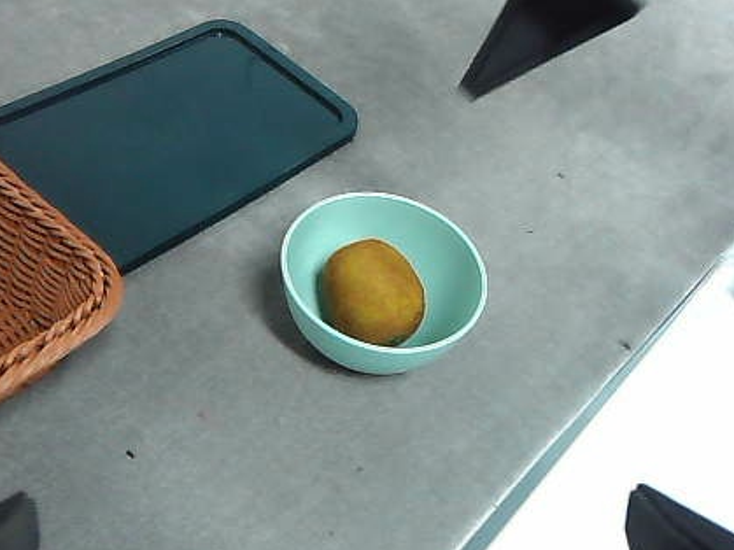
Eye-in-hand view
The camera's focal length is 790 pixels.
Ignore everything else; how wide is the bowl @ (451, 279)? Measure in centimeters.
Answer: ~11.8 cm
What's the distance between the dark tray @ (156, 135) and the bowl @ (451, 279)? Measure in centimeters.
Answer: ~23.5 cm
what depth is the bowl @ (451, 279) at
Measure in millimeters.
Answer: ~488 mm
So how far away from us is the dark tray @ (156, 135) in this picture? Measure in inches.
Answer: ~22.1 in
